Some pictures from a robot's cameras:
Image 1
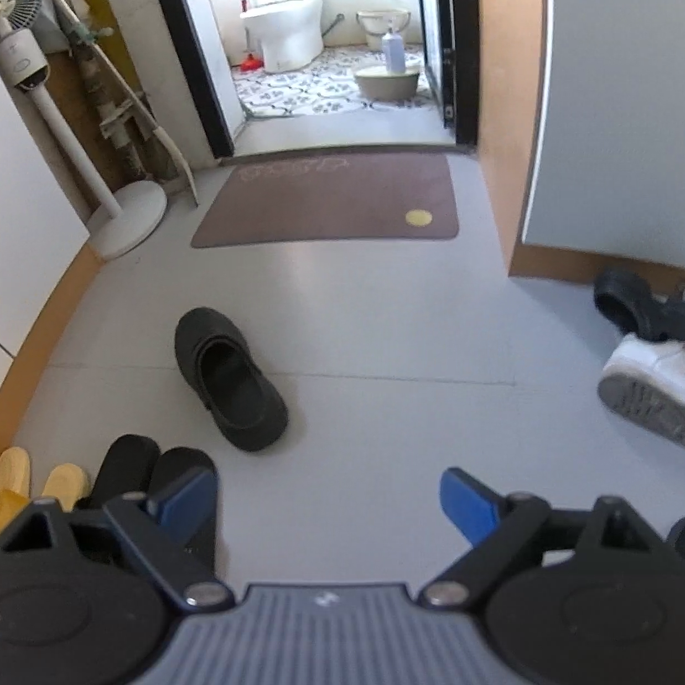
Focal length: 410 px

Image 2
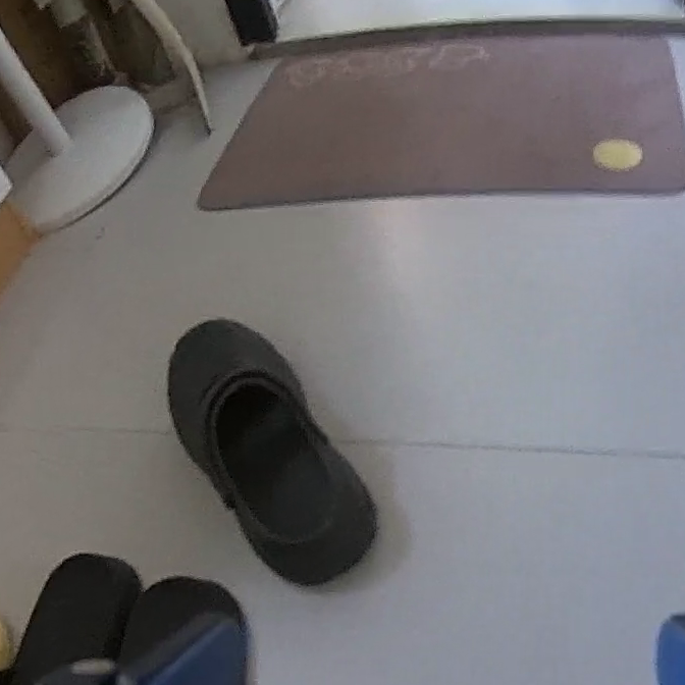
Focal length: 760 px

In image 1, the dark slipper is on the left.
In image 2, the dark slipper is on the left.
